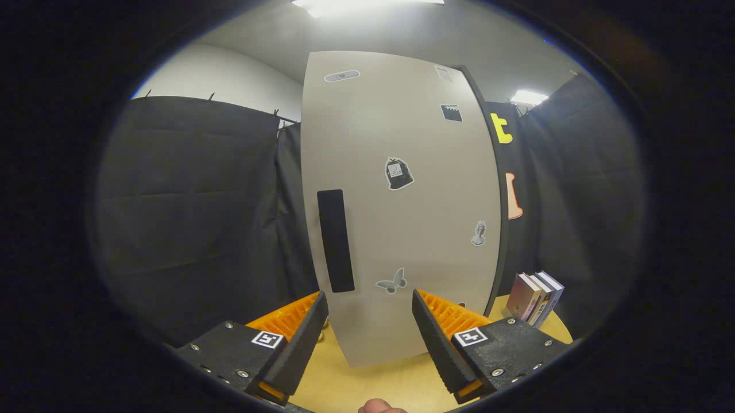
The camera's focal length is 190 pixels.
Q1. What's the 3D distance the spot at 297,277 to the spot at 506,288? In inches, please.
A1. ~50.8 in

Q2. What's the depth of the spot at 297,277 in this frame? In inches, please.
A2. About 41.3 in from the camera.

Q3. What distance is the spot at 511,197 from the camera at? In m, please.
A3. Approximately 0.865 m.

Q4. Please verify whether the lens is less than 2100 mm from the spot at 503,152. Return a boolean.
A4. True

